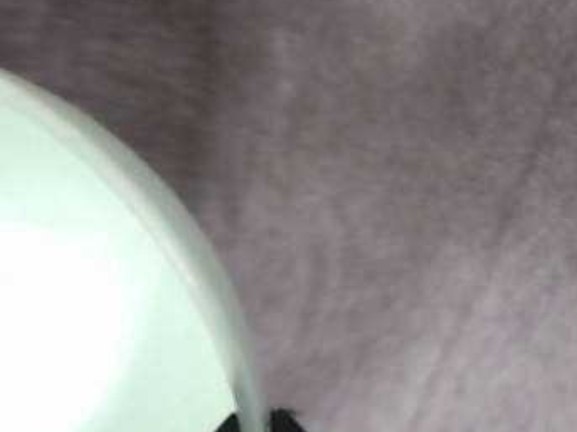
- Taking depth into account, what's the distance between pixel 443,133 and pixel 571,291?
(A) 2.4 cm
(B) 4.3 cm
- B
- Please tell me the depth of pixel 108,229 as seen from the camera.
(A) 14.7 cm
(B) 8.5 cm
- A
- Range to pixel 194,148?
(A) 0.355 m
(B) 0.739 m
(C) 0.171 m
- C
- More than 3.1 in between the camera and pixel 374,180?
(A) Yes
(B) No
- A
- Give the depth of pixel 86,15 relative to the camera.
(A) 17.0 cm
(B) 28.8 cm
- A
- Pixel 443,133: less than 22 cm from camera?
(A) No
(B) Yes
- B
